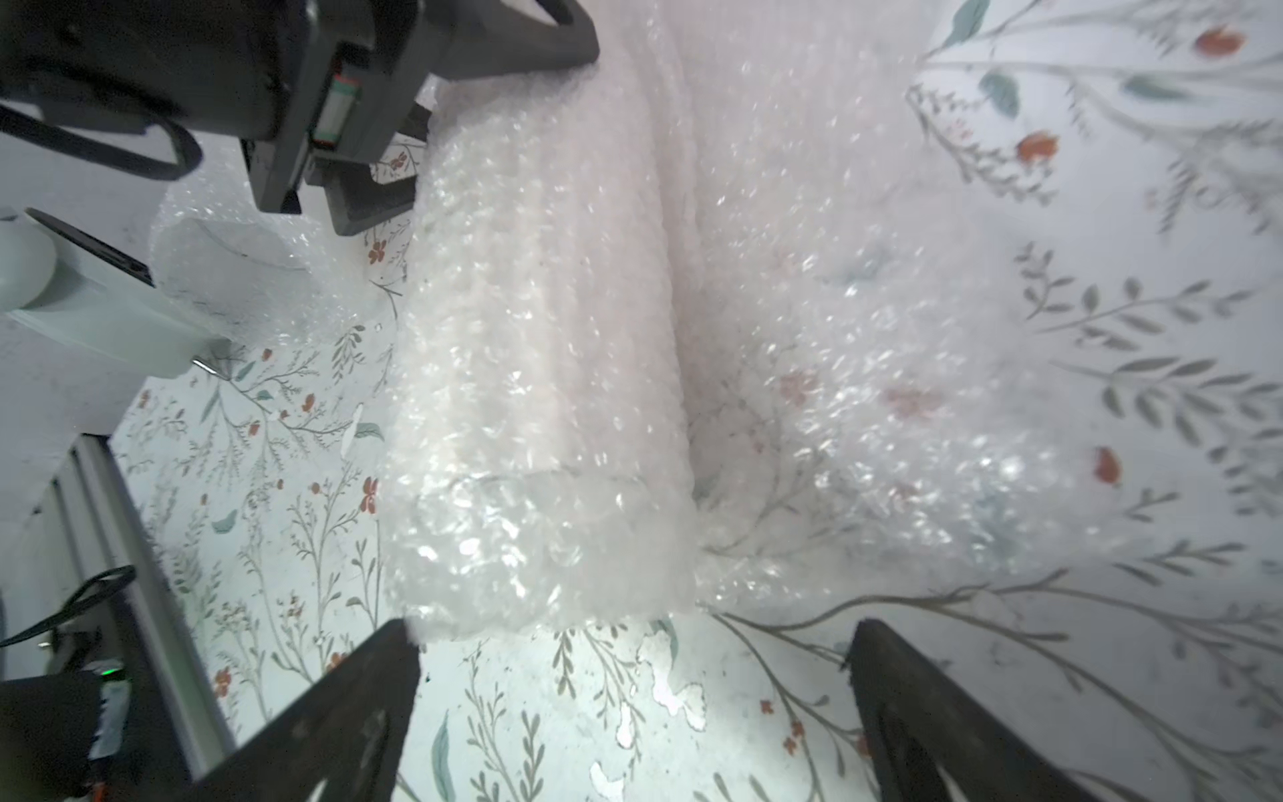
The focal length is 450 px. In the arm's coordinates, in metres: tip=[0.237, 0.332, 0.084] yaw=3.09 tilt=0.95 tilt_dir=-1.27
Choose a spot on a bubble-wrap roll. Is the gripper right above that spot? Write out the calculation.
Bubble-wrap roll: at (541, 510)
Where the gripper would land: (725, 632)
Error right in the picture ≈ -0.019 m
Error up in the picture ≈ 0.027 m
Picture right, in the arm's axes = (cos(yaw), sin(yaw)) = (cos(3.09), sin(3.09)) = (-0.999, 0.052)
Picture up, in the arm's axes = (-sin(yaw), cos(yaw)) = (-0.052, -0.999)
Move = error right × picture right + error up × picture up = -0.019 × (-0.999, 0.052) + 0.027 × (-0.052, -0.999) = (0.018, -0.028) m
Goal = tip + move = (0.237, 0.332) + (0.018, -0.028) = (0.255, 0.304) m
Distance to move = √(0.018² + (-0.028)²) = 0.033 m
Lined up (within 0.02 m)? 0.033 ≥ 0.02, so no
